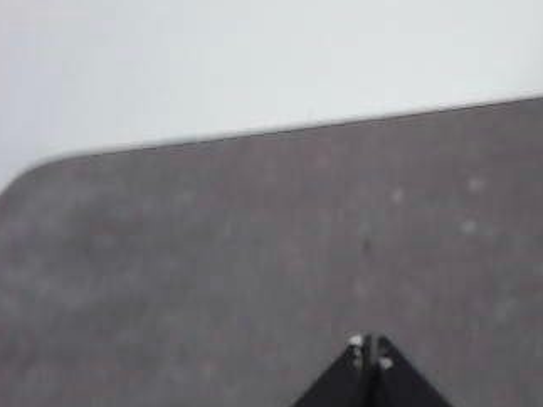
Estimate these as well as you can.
<question>Tell me the distance between the camera and point (362, 91). In centimeters, please.</question>
<answer>It's roughly 77.1 cm from the lens.</answer>
<question>How much extra distance from the camera does point (165, 192) have compared with point (402, 266)? In centimeters, please.</question>
<answer>Roughly 19.0 cm farther from the camera.</answer>
<question>Depth estimate for point (412, 342), please. In centimeters, please.</question>
<answer>About 44.1 cm.</answer>
<question>At what distance from the camera does point (167, 137) appear? In centimeters, please.</question>
<answer>Roughly 80.2 cm.</answer>
<question>Assess if point (251, 184) is at a larger distance from the camera than point (268, 259).</question>
<answer>yes</answer>
<question>How far is point (362, 91) from point (412, 342)? In centimeters, please.</question>
<answer>roughly 38.3 cm</answer>
